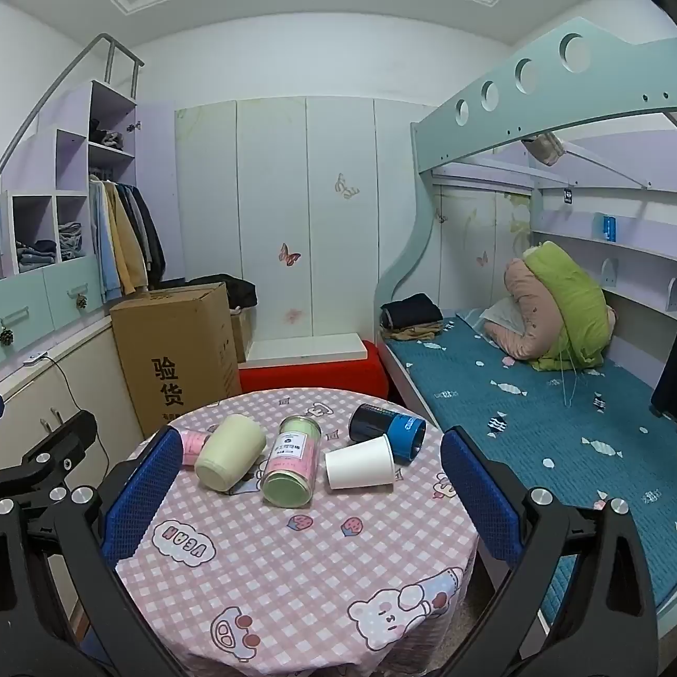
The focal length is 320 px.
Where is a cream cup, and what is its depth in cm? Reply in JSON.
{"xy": [229, 452], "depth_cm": 42.8}
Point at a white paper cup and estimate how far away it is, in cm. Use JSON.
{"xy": [360, 462], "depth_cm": 40.4}
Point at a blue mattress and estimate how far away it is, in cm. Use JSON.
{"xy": [544, 406], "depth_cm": 96.4}
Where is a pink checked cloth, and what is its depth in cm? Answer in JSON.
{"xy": [300, 573], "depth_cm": 29.5}
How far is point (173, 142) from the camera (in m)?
1.50
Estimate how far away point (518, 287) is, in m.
1.39
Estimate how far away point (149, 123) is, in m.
1.41
